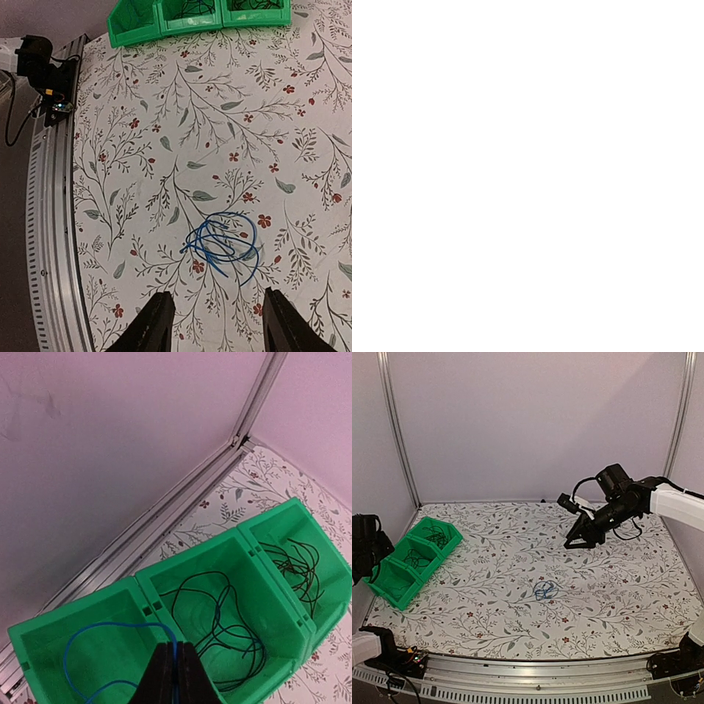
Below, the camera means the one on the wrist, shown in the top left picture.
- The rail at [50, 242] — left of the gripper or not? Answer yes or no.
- yes
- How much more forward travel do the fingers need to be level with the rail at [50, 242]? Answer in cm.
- I'd say 20.6 centimeters.
